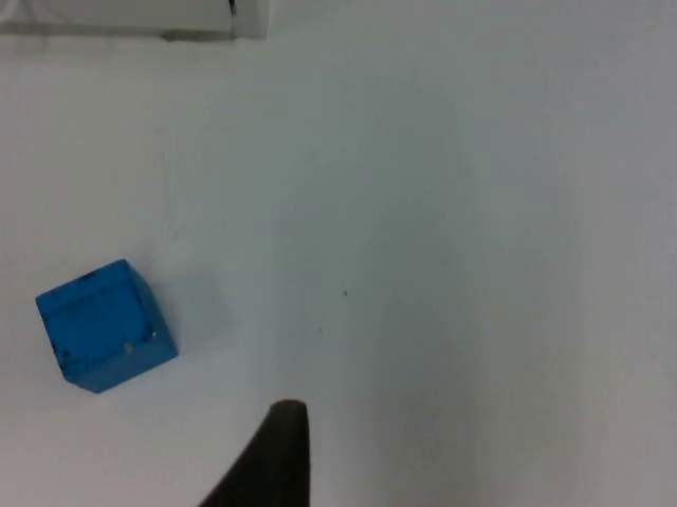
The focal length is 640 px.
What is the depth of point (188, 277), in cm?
39.3
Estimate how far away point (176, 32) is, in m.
0.45
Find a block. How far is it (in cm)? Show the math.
Location: (104, 326)
Opposite edges: (82, 276), (128, 379)
Span in the image = √((128 - 82)² + (379 - 276)²) = 113 px
Actual span ≈ 6.4 cm
Distance = focal length × actual span / span in the image = 640 × 6.4 / 113 = 36.2 cm
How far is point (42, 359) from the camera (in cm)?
37.7
